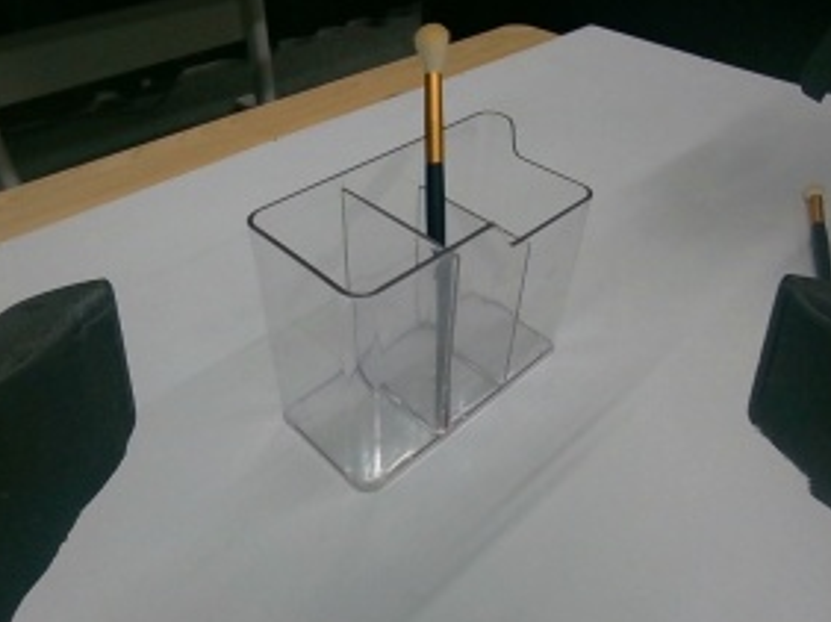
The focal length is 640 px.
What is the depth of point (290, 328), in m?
0.228
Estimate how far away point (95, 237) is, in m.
0.385
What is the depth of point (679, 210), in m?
0.411
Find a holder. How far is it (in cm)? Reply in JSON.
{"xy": [414, 322], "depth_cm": 21.1}
